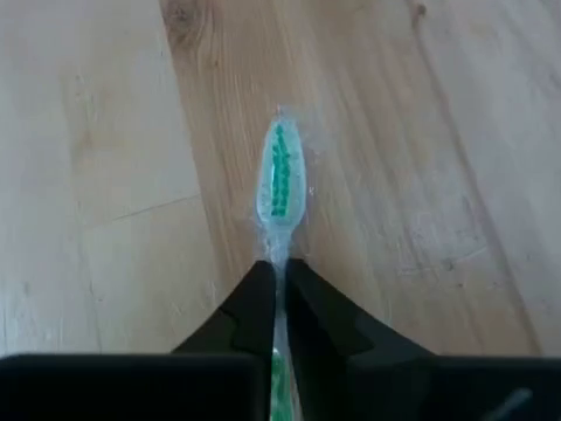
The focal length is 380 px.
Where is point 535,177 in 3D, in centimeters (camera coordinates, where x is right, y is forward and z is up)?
(6.1, 9.7, 0.8)

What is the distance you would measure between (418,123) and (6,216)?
126 mm

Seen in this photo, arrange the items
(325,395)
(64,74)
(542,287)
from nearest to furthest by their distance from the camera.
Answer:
1. (325,395)
2. (542,287)
3. (64,74)

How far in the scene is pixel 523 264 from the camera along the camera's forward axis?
0.10 meters

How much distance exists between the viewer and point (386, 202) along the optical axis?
0.329 feet

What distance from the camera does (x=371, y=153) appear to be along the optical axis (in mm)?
102

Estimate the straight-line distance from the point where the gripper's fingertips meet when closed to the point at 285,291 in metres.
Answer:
0.02

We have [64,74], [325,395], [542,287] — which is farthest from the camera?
[64,74]

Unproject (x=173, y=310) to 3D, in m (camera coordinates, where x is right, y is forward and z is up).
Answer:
(-0.030, 0.103, -0.028)

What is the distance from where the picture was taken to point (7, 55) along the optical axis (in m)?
0.12

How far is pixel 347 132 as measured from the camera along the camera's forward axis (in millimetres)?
104

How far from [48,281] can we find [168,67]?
0.07m

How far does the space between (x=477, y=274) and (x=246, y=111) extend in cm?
7.3

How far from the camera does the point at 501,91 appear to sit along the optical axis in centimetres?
10.0

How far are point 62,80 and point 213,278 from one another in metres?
0.08

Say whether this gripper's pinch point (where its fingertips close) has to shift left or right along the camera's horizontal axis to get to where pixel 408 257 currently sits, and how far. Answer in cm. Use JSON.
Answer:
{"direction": "right", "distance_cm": 3.2}

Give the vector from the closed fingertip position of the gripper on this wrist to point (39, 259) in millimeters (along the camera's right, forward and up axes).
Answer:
(-74, 0, 4)

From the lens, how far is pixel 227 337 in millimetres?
63

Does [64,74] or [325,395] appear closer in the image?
[325,395]

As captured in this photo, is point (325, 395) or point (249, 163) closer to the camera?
point (325, 395)

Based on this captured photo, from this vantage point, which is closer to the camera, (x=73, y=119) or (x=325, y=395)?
(x=325, y=395)

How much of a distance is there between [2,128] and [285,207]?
9.8 cm

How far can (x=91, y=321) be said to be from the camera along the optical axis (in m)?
0.11

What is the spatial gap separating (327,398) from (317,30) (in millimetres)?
93

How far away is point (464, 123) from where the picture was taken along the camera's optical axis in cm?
10.0

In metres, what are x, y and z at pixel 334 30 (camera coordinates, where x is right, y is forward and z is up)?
(0.015, 0.107, 0.050)

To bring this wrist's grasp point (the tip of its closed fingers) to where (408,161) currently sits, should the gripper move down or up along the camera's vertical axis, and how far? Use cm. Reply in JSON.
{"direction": "up", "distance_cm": 3.1}
